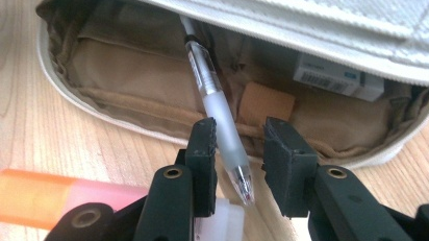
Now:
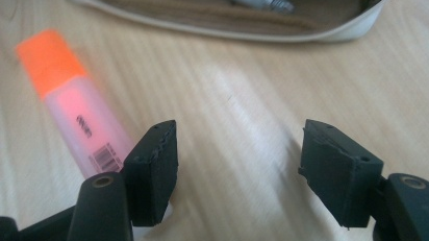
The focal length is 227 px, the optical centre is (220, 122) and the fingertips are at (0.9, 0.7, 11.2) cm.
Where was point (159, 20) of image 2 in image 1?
[149, 130]
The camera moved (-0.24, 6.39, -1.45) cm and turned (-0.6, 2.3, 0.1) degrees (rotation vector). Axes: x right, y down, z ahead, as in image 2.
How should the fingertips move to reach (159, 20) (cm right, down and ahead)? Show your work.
In image 1: (149, 130)
Lens distortion: small
Corrected for the turn = (149, 130) rotated by (0.6, -2.3, -0.1) degrees = (139, 128)
Shift in y = 128 - 20 = 108 px
Pixels from centre = 128 - 122 = 6 px
Depth = (focal length * move down - pixels from centre * move ahead) / shift = (227 * 6.39 - 6 * (-1.45)) / 108 = (1450.53 - (-8.7)) / 108 = 1459.23 / 108 = 13.5 cm
Right of the camera = (x - centre x) * depth / focal length = (159 - 220) * 13.5 / 227 = -3.6 cm
Down from the camera = (y - centre y) * depth / focal length = (20 - 122) * 13.5 / 227 = -6.1 cm
From the fingertips = (right, down, depth) - fingertips = (-3.6, -6.1, 13.5) - (0.9, 0.7, 11.2) = (-4.5, -6.8, 2.3) cm
Between the fingers? no
